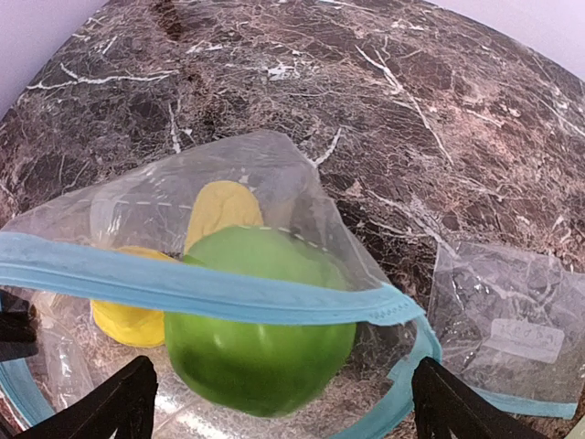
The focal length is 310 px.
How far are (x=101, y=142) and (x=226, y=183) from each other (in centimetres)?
15.7

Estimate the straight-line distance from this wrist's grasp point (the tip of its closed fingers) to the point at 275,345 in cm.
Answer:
1.3

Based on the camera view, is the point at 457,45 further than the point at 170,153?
Yes

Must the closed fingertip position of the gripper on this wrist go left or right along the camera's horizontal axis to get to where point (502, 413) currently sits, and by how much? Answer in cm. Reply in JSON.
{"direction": "right", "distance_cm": 5.4}

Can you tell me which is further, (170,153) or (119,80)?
(119,80)

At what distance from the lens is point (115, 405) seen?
0.218 ft

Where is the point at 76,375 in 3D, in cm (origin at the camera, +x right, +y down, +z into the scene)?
(-17.7, 13.2, 20.4)

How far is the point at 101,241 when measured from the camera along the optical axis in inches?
9.51

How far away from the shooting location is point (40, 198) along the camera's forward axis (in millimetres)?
267

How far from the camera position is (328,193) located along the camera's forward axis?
0.25 m

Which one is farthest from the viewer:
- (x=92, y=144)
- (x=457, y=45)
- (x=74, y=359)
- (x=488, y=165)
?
(x=457, y=45)

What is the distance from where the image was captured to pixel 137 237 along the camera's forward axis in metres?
0.24

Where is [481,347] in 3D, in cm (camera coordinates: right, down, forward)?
(15.1, 9.8, 19.4)

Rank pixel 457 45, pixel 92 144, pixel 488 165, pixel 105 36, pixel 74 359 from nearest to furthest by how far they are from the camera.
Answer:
pixel 74 359
pixel 488 165
pixel 92 144
pixel 457 45
pixel 105 36

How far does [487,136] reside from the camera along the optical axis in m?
0.26

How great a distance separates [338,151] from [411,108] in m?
0.09

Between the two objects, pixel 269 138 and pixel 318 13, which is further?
pixel 318 13

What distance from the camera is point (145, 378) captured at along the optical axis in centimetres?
8.7

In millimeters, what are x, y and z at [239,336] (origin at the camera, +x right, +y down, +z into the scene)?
(-16, 40, 103)

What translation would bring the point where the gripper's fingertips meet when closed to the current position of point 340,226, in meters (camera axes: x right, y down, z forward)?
(0.043, -0.047, 0.143)

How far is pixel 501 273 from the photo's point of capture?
213 mm

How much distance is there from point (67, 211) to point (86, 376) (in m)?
0.15

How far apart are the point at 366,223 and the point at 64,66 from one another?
0.47 meters

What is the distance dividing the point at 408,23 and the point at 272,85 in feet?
0.68

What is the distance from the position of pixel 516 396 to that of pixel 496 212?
6.21 inches

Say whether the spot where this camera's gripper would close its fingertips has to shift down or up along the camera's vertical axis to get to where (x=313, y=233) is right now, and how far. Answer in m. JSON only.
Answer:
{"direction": "up", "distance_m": 0.042}

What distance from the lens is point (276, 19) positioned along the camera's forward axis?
1.090 feet
